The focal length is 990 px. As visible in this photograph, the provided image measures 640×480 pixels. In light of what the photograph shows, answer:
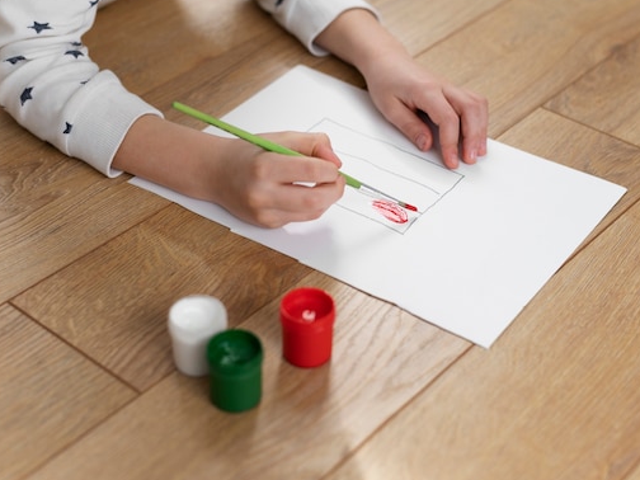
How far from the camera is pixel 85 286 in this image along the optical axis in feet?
3.07

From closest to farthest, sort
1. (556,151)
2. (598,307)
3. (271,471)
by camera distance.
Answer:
(271,471), (598,307), (556,151)

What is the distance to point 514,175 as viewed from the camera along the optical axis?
42.2 inches

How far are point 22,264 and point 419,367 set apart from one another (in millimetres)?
395

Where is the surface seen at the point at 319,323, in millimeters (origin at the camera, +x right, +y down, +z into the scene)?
(0, 68, 814)

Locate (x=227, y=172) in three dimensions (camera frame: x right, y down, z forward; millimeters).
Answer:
(-90, -67, 977)

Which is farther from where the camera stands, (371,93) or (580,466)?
(371,93)

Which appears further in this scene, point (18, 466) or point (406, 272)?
point (406, 272)

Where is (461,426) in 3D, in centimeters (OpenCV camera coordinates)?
(12, 15, 81)

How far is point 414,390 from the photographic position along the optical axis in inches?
33.1

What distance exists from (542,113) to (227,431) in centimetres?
60

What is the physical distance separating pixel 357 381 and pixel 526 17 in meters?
0.73

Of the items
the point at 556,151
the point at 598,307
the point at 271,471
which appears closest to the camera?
the point at 271,471

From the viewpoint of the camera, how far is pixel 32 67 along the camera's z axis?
42.8 inches

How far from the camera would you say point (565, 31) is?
4.43 ft

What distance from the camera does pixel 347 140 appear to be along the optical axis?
3.65ft

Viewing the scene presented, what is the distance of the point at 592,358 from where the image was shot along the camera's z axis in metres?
0.87

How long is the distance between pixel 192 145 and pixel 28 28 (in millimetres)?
233

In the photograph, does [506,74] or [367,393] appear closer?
[367,393]

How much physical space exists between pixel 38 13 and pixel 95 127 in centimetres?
14

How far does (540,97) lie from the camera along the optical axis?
1.22 metres

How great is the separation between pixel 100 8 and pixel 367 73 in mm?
413

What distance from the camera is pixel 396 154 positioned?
1096 mm
